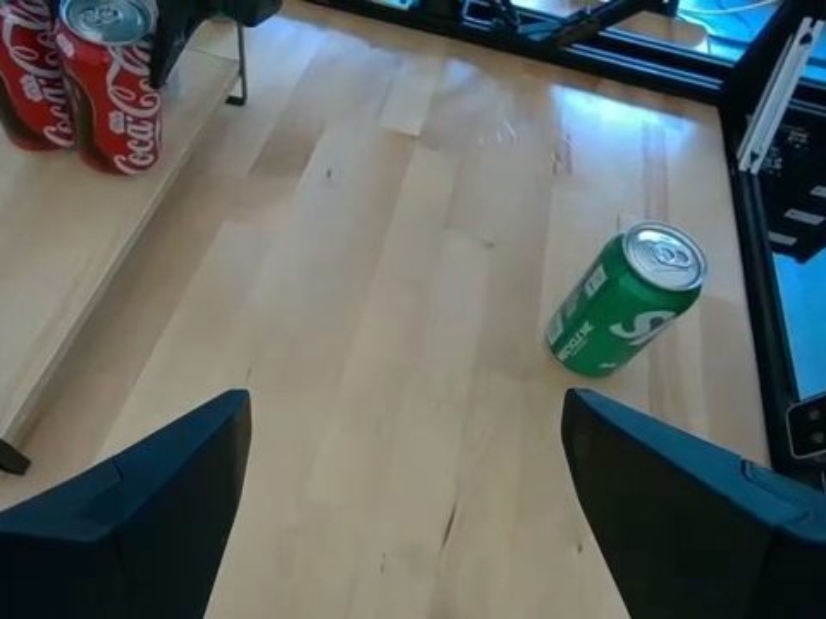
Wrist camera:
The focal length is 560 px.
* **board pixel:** <18, 291>
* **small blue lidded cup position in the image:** small blue lidded cup not found
